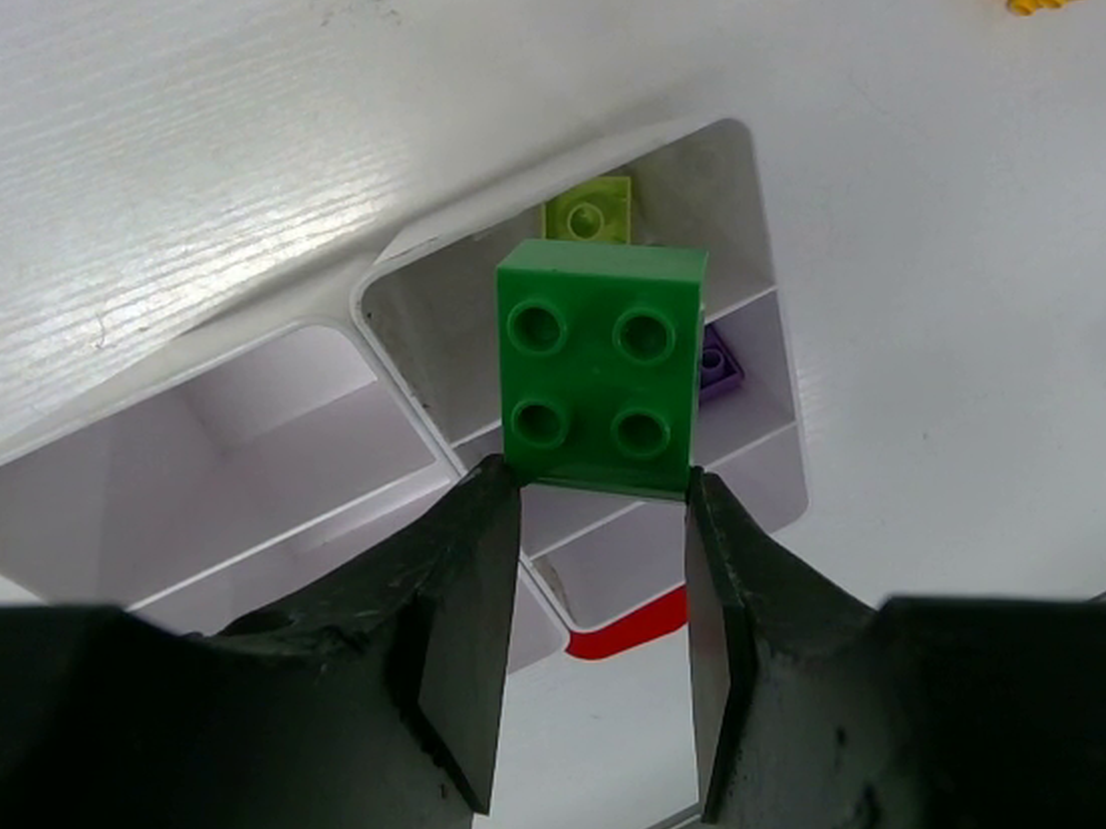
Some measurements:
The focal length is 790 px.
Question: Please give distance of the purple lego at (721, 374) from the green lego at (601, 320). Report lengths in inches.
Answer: ~6.2 inches

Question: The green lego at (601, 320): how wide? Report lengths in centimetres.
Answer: roughly 3.1 centimetres

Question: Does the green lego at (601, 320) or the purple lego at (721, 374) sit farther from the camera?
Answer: I think the purple lego.

